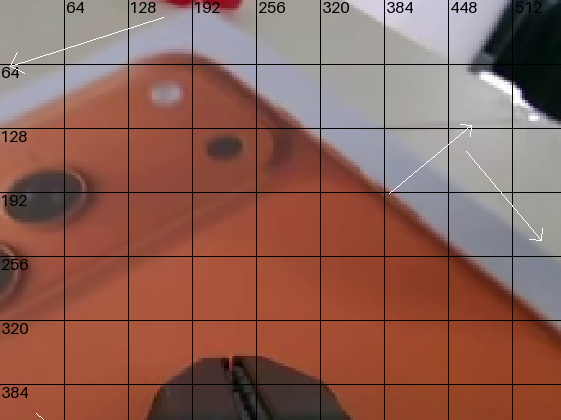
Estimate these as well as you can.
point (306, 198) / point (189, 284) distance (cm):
2.5
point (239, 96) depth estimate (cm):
16.8
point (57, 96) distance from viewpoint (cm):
17.5
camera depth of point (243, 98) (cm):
16.7
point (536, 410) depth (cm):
11.1
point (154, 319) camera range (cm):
12.5
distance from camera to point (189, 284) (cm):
13.0
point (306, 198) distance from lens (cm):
14.2
